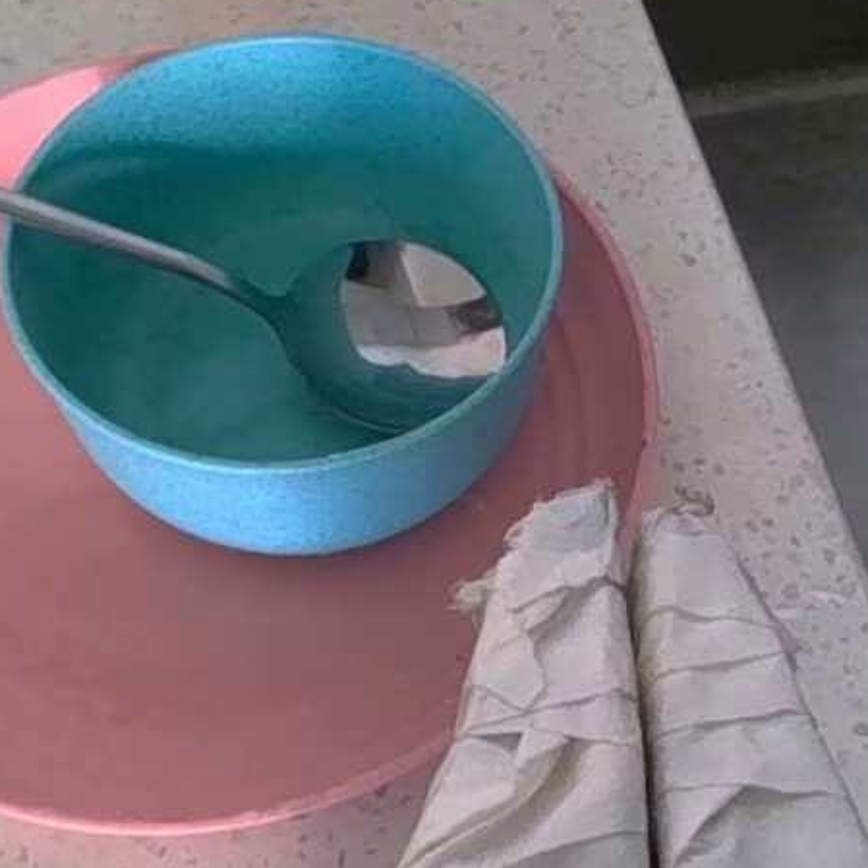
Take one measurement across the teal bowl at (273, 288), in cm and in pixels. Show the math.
True span ≈ 12.0 cm
Edges: (207, 541), (339, 38)
Span in pixels = √((339 - 207)² + (541 - 38)²) = 520 px
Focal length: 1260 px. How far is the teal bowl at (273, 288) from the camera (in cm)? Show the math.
Distance from the camera = focal length × true span / span in pixels = 1260 × 12.0 / 520 = 29.1 cm
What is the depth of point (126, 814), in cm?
23.7
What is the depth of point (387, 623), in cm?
27.5
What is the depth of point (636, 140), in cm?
35.2
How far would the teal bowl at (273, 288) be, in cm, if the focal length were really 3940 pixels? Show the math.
Distance from the camera = focal length × true span / span in pixels = 3940 × 12.0 / 520 = 90.9 cm
